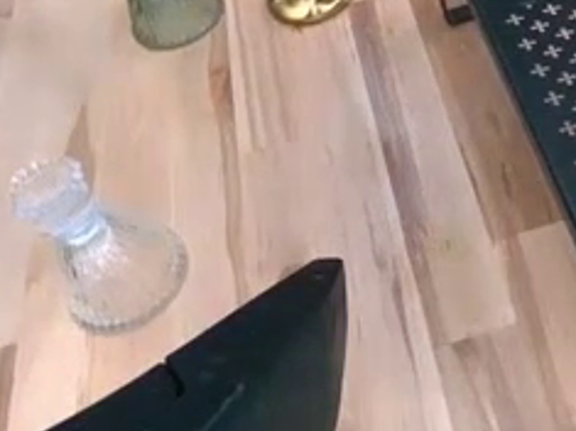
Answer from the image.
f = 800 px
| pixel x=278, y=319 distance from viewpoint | 87 mm |
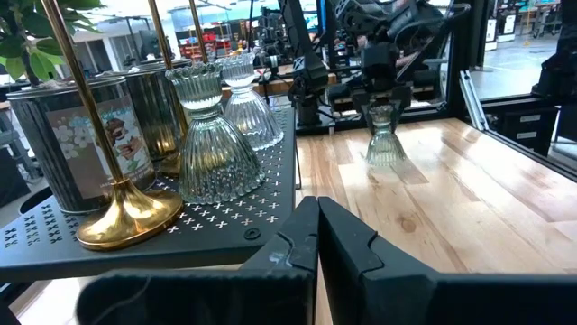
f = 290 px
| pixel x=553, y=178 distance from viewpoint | 419 mm |
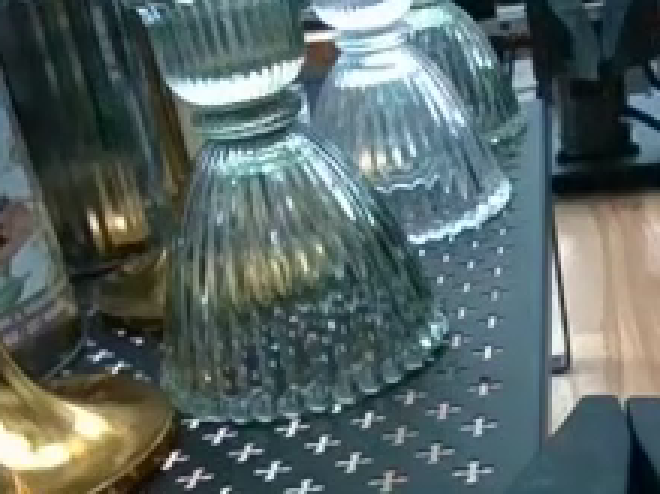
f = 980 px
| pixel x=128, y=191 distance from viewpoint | 336 mm |
